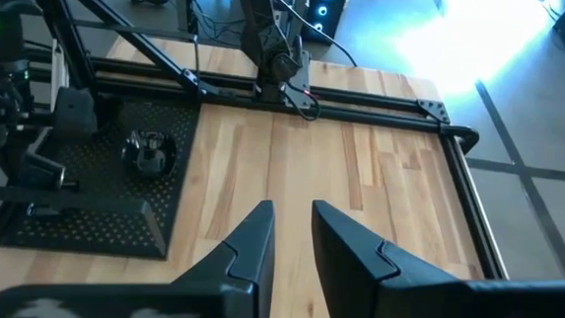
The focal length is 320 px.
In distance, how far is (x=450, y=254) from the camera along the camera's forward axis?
0.52 meters

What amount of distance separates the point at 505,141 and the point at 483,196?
521 mm

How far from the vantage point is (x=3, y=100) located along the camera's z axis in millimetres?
306

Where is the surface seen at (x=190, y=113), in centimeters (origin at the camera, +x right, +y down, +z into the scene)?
(-17.7, -8.8, 61.6)

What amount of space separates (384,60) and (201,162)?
2.13 metres

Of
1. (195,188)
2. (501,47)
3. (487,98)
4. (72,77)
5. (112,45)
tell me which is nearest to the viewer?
(195,188)

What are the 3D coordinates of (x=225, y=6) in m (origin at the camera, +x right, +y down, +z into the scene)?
(-0.419, -1.111, 2.340)

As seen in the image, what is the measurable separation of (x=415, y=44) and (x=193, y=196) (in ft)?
8.36

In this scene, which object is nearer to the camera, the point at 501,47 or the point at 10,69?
the point at 10,69

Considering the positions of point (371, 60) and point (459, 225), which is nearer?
point (459, 225)

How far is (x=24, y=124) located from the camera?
360 mm

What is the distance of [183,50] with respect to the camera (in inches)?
28.65

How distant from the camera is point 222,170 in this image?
552 mm

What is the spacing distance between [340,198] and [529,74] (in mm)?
2745

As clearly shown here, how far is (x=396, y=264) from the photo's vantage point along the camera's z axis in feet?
0.22

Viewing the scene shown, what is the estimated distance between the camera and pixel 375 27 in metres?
2.65

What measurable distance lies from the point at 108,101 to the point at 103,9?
0.551ft

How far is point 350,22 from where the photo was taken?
104.02 inches

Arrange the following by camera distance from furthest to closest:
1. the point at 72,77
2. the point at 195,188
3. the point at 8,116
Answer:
the point at 72,77
the point at 195,188
the point at 8,116

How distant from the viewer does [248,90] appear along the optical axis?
66.9 cm

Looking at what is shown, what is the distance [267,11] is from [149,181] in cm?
32.8

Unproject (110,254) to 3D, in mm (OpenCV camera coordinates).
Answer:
(-241, 133, 438)

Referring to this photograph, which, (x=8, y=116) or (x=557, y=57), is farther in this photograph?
(x=557, y=57)
